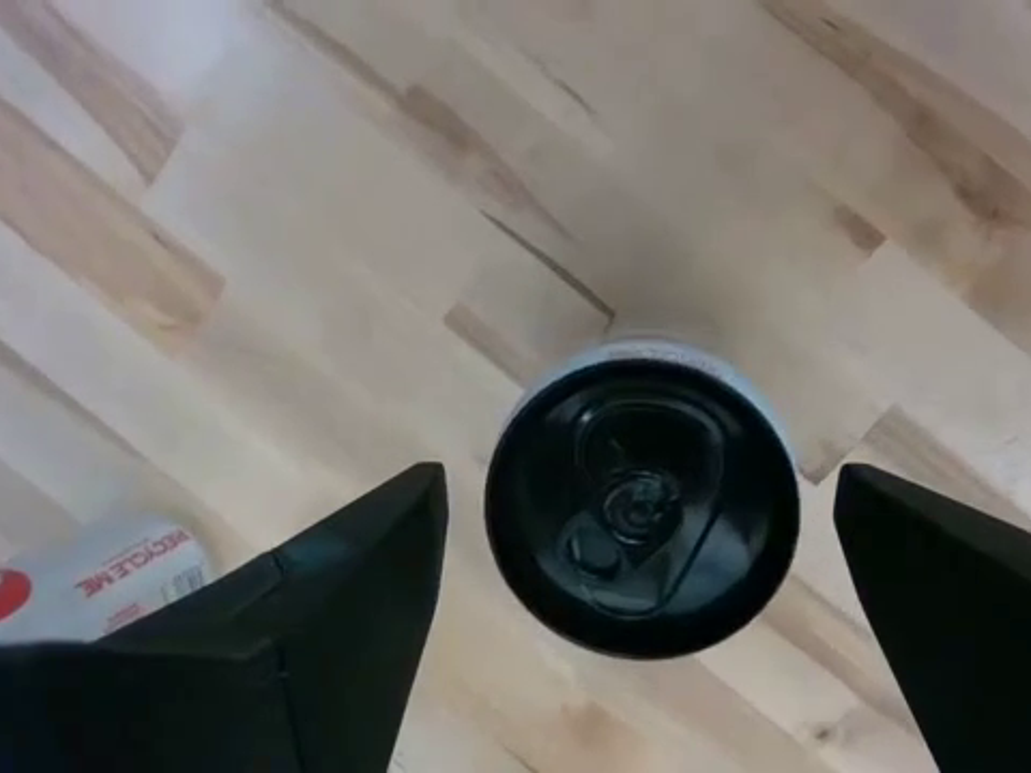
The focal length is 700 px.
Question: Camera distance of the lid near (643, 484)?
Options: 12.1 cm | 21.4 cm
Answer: 12.1 cm

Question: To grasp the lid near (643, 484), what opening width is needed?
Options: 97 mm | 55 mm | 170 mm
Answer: 55 mm

